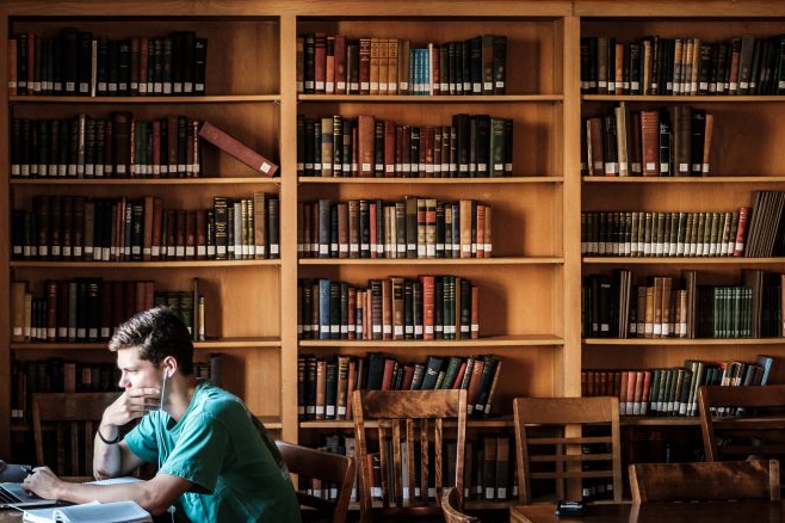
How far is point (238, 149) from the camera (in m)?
4.449
